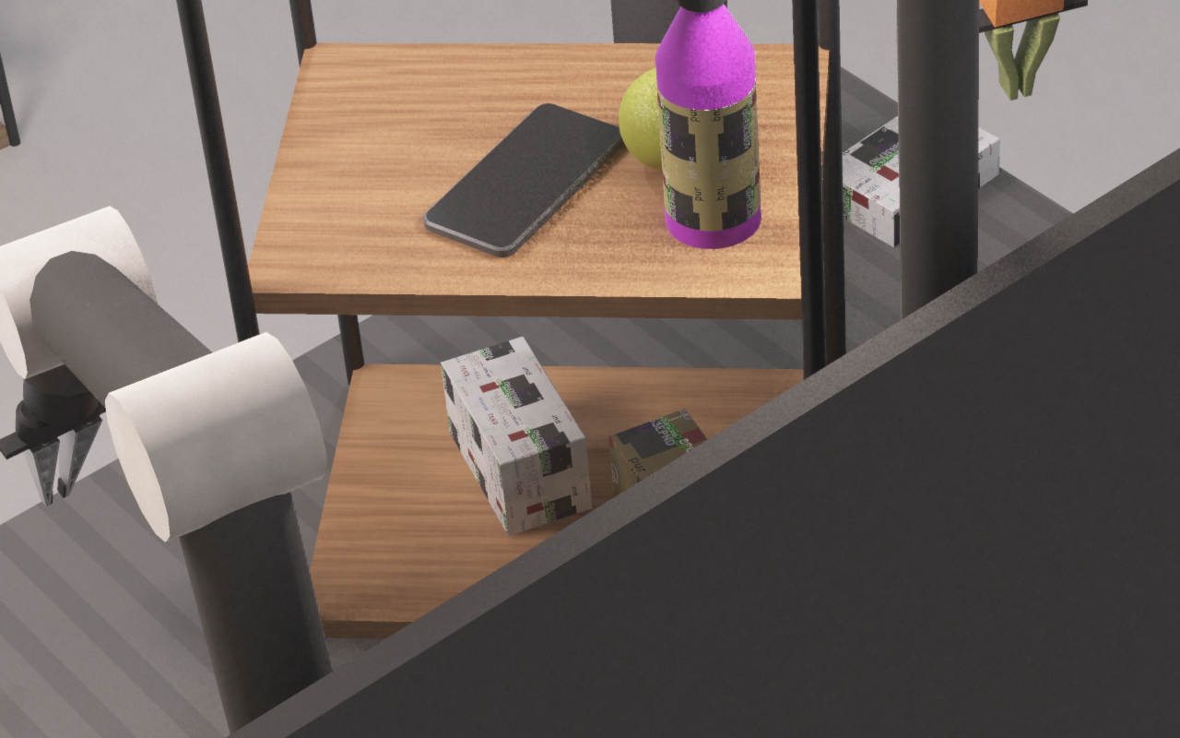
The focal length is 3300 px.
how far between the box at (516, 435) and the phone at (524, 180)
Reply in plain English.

My estimate is 24 cm.

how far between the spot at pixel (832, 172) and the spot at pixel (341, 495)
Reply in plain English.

My estimate is 43 cm.

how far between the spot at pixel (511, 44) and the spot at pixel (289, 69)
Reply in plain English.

My estimate is 208 cm.

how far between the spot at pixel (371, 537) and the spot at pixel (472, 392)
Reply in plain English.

My estimate is 13 cm.

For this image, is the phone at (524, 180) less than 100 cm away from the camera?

no

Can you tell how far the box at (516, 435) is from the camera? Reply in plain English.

Maybe 233 cm.

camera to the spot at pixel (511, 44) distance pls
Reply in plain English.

229 cm or so.

